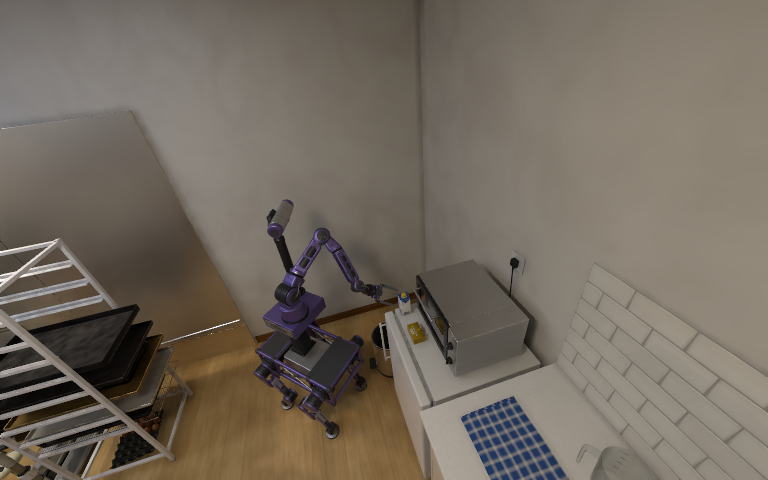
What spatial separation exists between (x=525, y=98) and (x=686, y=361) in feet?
3.009

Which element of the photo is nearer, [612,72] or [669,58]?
[669,58]

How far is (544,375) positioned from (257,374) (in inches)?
62.31

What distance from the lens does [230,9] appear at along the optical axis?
4.736 ft

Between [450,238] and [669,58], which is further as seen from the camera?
[450,238]

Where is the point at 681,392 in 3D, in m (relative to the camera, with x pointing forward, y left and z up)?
(0.760, -0.784, -0.402)

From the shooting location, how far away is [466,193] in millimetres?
1632

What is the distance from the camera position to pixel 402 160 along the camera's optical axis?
2.103 metres

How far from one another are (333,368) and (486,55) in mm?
1758

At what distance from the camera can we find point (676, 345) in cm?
74.7

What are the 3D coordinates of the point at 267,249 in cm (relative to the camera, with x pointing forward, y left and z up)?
(216.8, 87.6, -7.1)

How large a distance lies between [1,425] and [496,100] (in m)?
3.881

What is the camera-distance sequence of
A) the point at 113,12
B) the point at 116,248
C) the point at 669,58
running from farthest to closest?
the point at 116,248, the point at 113,12, the point at 669,58

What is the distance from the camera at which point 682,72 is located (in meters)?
0.612

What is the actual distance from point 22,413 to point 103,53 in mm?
1772

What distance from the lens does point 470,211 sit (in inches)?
64.41

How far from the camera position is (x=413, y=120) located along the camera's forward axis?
77.84 inches

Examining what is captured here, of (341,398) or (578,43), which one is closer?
(578,43)

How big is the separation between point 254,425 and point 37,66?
232.7 centimetres

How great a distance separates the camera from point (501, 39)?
1.094m

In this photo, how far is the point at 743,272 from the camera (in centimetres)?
59.3

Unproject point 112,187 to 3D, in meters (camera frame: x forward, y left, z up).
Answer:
(1.671, 1.573, 0.304)

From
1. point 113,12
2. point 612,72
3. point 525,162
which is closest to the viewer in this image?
point 612,72
